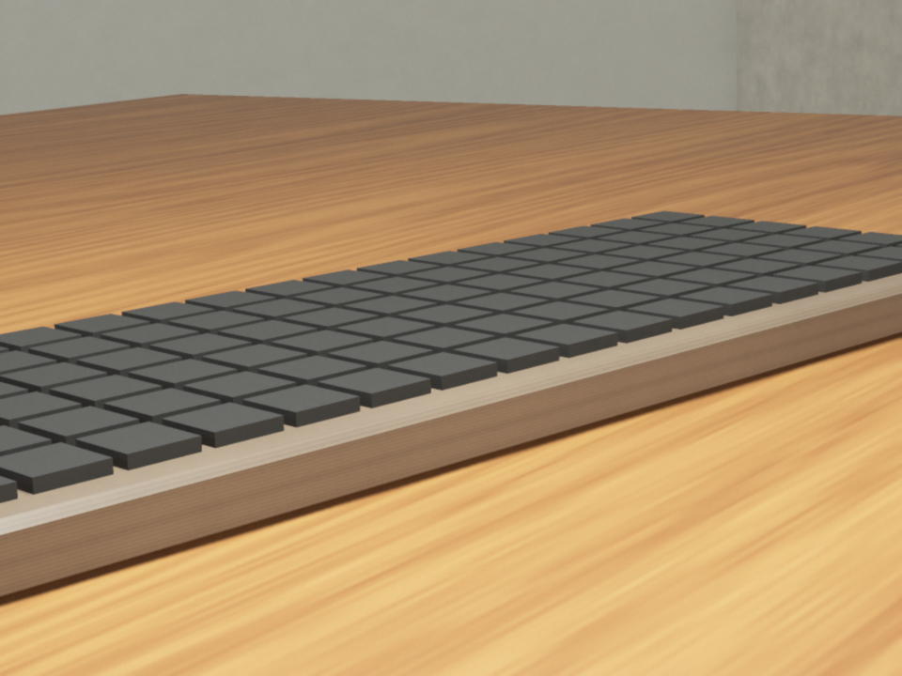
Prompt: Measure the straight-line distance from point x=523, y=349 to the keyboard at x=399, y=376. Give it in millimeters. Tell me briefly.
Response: From point x=523, y=349 to the keyboard at x=399, y=376 it is 34 mm.

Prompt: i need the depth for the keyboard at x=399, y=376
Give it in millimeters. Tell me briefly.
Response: From the lens, the keyboard at x=399, y=376 is about 381 mm away.

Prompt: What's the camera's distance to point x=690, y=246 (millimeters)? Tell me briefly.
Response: Along the camera's viewing axis, point x=690, y=246 is 529 mm out.

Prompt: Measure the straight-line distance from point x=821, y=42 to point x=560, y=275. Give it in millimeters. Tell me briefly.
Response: The real-world distance between point x=821, y=42 and point x=560, y=275 is approximately 3853 mm.

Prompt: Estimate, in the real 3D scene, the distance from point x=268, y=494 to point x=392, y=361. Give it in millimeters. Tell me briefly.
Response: The estimated distance from point x=392, y=361 to point x=268, y=494 is 65 mm.

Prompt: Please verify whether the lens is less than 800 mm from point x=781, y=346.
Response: Yes.

